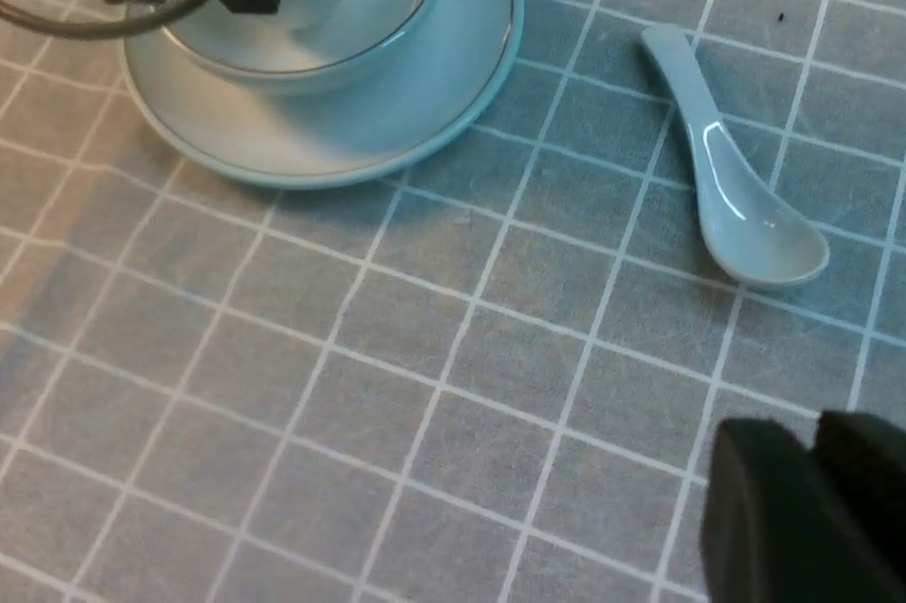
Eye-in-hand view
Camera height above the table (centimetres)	36.2
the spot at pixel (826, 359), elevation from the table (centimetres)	0.0
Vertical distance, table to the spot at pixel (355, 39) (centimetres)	4.7
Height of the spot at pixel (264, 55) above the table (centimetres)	4.5
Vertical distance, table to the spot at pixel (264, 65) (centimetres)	4.6
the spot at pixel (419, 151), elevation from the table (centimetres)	2.0
